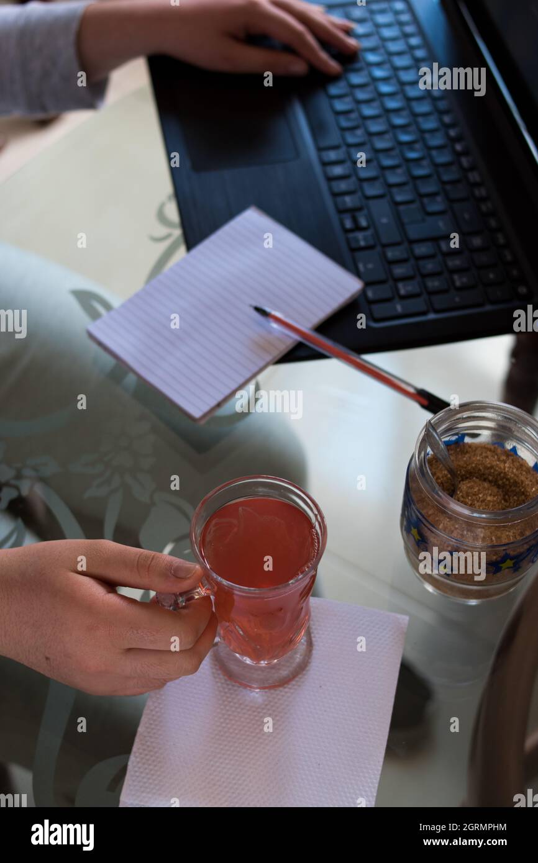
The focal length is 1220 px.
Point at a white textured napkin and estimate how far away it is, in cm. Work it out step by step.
Location: (301, 716)
Edges: (123, 790), (397, 674)
Span in the image = √((397 - 123)² + (790 - 674)²) = 298 px
True span ≈ 16.6 cm
Depth = focal length × true span / span in the image = 1220 × 16.6 / 298 = 68.0 cm
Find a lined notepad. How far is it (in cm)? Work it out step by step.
Location: (220, 316)
Edges: (127, 365), (323, 256)
Span in the image = √((323 - 127)² + (365 - 256)²) = 224 px
True span ≈ 15.1 cm
Depth = focal length × true span / span in the image = 1220 × 15.1 / 224 = 82.2 cm
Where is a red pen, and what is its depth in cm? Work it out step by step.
Location: (354, 361)
Edges: (252, 307), (444, 407)
Span in the image = √((444 - 252)² + (407 - 307)²) = 216 px
True span ≈ 13.9 cm
Depth = focal length × true span / span in the image = 1220 × 13.9 / 216 = 78.5 cm
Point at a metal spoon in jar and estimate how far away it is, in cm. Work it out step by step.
Location: (442, 453)
Edges: (427, 420), (455, 495)
Span in the image = √((455 - 427)² + (495 - 420)²) = 80 px
True span ≈ 4.5 cm
Depth = focal length × true span / span in the image = 1220 × 4.5 / 80 = 68.6 cm
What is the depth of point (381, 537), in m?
0.75
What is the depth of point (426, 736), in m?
0.69
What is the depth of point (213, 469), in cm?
77.5
